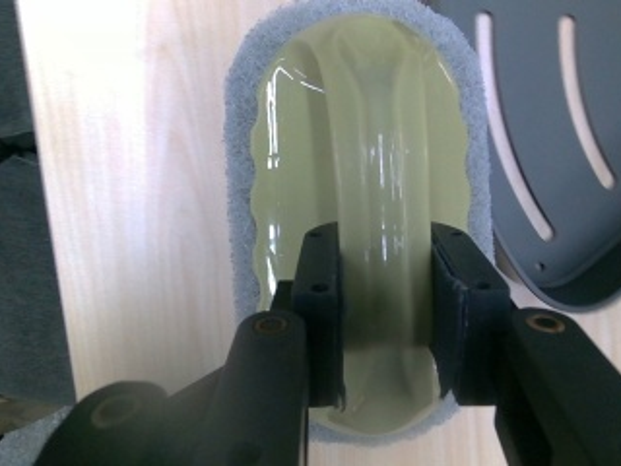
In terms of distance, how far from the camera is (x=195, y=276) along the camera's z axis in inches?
9.14

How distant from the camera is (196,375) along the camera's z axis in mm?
242

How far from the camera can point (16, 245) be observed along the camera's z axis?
1.069 feet

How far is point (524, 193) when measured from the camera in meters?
0.21

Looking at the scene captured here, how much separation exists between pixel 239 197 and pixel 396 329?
65mm

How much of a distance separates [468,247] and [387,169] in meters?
0.02

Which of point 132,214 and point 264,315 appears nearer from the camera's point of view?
point 264,315

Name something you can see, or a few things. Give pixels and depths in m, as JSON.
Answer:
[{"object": "handle", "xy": [381, 224], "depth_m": 0.088}]

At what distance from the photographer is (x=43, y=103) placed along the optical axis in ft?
0.74

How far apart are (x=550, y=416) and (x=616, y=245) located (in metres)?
0.20

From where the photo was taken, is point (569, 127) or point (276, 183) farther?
point (569, 127)

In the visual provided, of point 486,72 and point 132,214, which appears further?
point 132,214

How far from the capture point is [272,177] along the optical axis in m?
0.12

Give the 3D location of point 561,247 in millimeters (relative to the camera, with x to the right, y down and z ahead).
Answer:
(131, 8, 209)

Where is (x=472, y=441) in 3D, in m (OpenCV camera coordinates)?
(0.094, 0.121, 0.237)

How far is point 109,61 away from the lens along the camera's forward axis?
0.22m

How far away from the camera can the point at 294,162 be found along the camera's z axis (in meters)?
0.11

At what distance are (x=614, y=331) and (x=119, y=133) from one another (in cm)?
28.4
